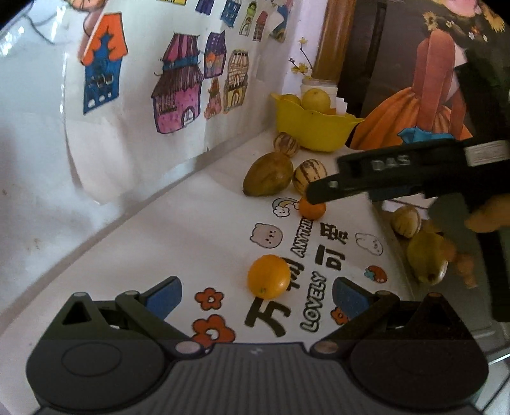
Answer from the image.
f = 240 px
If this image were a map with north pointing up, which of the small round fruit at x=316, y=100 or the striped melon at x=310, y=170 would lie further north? the small round fruit
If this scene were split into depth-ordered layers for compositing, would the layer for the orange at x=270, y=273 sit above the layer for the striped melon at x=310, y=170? yes
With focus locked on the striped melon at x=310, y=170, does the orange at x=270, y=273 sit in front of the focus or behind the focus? in front of the focus
